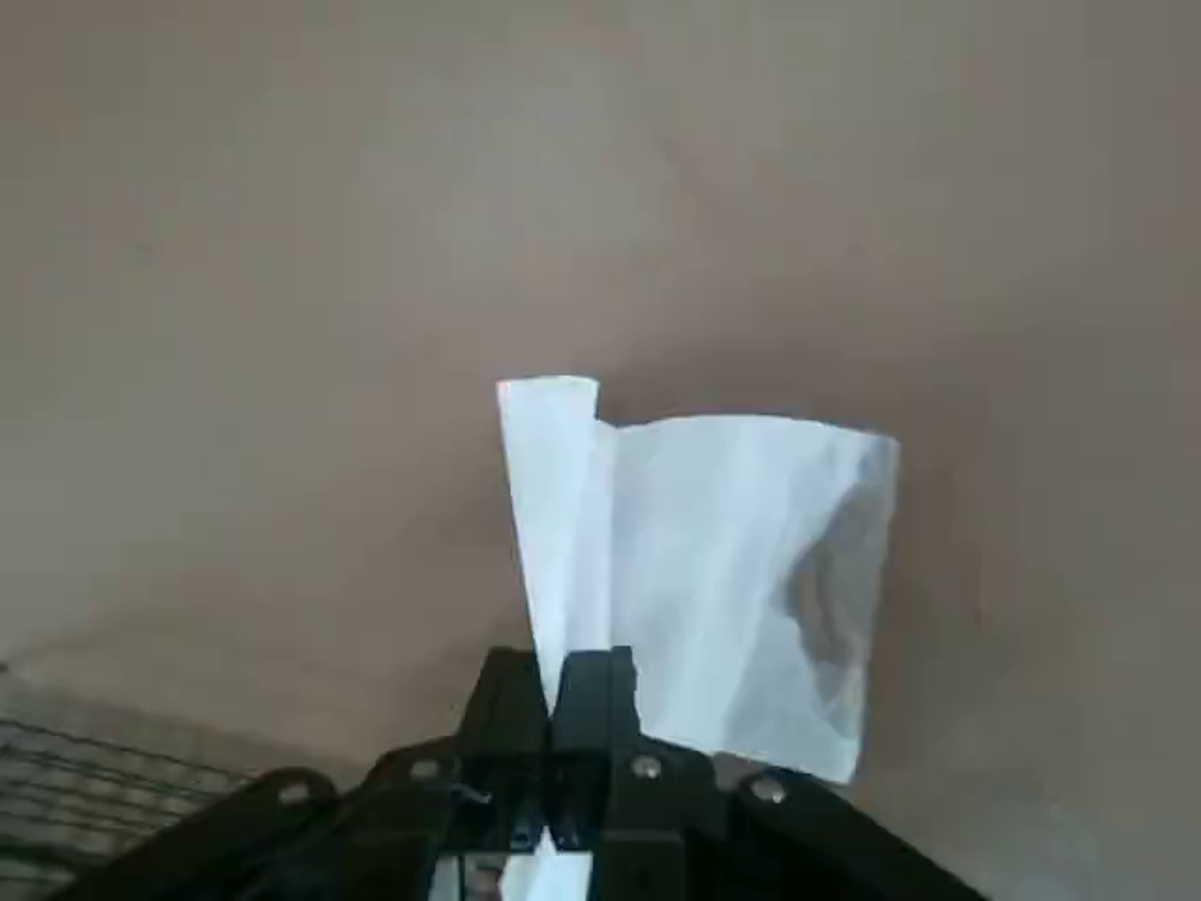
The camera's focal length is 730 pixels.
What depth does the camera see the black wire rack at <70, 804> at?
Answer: 25.8cm
